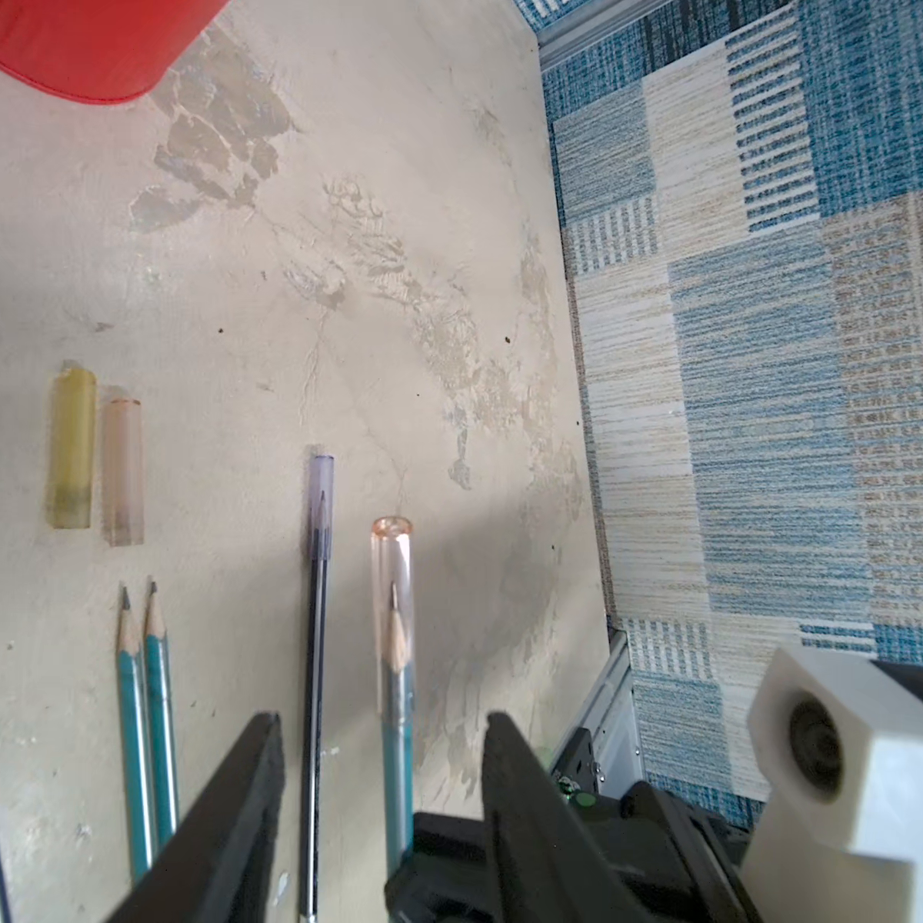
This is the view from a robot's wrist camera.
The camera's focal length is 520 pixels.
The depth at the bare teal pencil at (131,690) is 17.3 centimetres.
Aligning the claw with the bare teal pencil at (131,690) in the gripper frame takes 8.6 centimetres to the left and 5.8 centimetres down.
